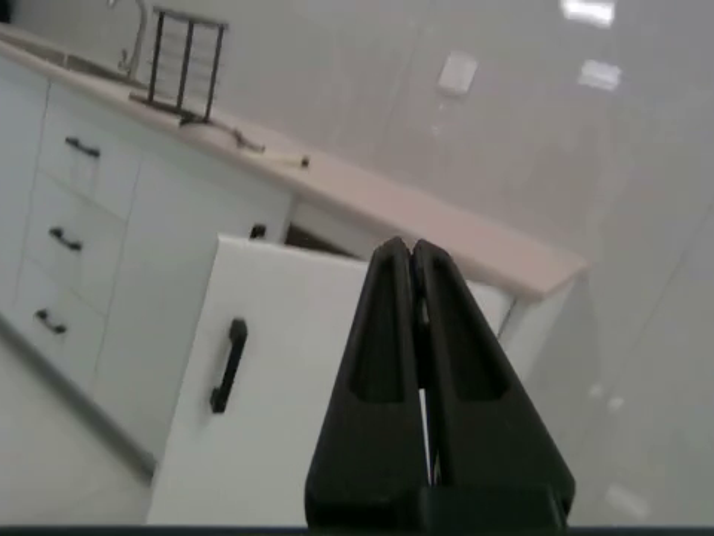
<question>Along the viewing direction, how far away is the point at (118, 264)?
a) 7.9 ft
b) 3.8 ft</question>
<answer>b)</answer>
<question>Who's farther from the camera here, the point at (283, 110) or the point at (264, 375)?
a) the point at (283, 110)
b) the point at (264, 375)</question>
<answer>a)</answer>
<question>between the point at (37, 100) and the point at (628, 436) which is further from camera
a) the point at (37, 100)
b) the point at (628, 436)</question>
<answer>a)</answer>
<question>What's the camera's distance to the point at (63, 355)?
a) 2.4 ft
b) 4.5 ft</question>
<answer>b)</answer>
<question>Tell me the distance from the viewpoint to the point at (72, 322).
a) 4.3 ft
b) 19.3 ft
c) 7.1 ft
d) 11.7 ft</question>
<answer>a)</answer>
<question>Tell me how far it is between the point at (628, 436) and the point at (63, 355).
a) 1.0 ft
b) 4.8 ft
c) 2.2 ft</question>
<answer>b)</answer>
<question>Distance between the point at (72, 322) and the point at (118, 264) please
a) 1.0 ft
b) 0.5 ft</question>
<answer>a)</answer>
